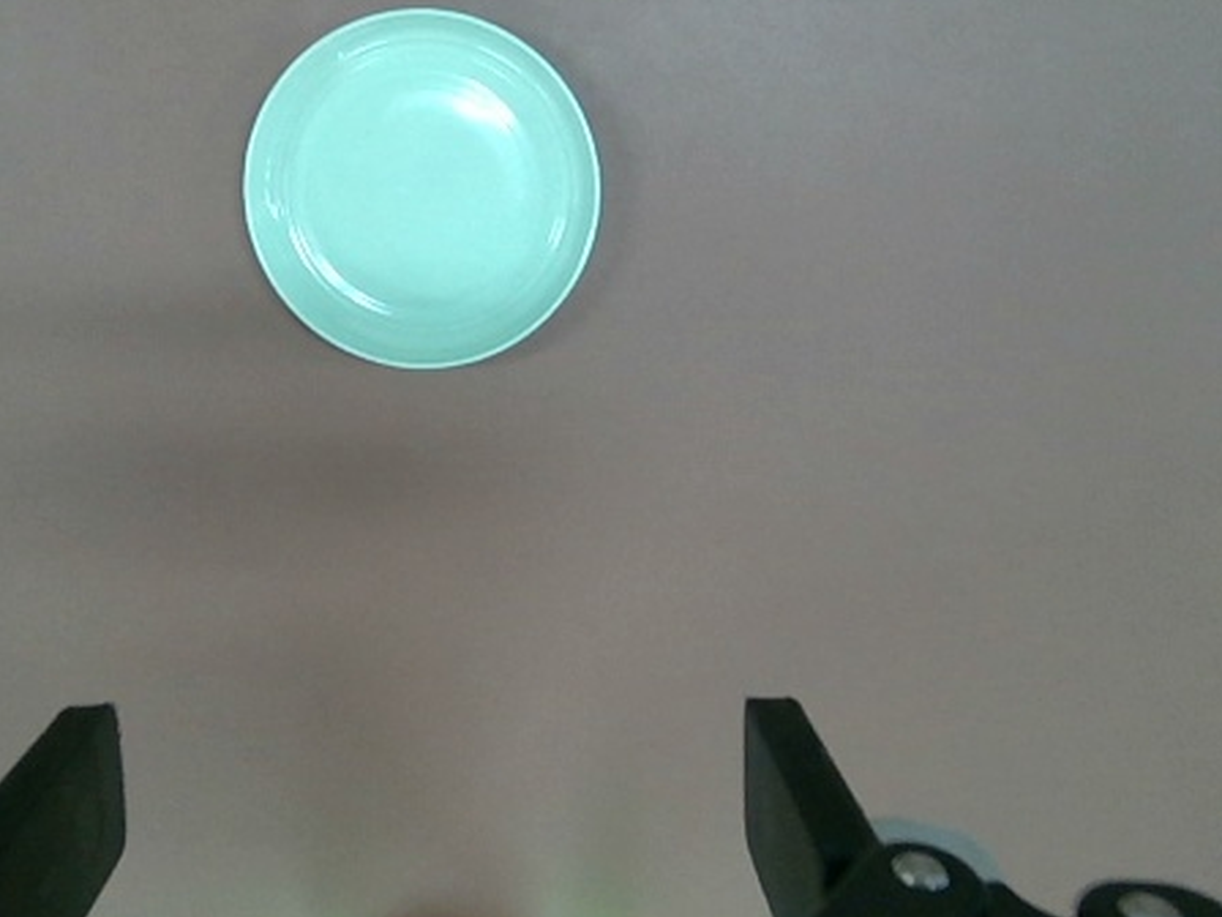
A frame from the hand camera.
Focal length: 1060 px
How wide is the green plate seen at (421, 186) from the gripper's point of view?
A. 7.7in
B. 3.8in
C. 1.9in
A. 7.7in
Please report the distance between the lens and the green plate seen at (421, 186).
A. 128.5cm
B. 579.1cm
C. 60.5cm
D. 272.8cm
C. 60.5cm
